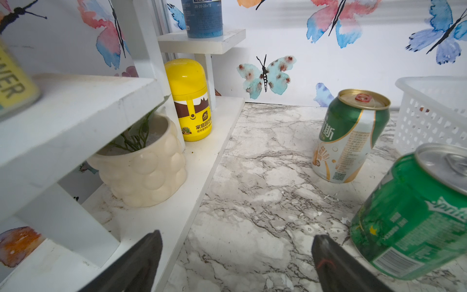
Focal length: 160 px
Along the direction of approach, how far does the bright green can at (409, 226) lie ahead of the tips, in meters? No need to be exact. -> 0.02
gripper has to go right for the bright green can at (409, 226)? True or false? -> true
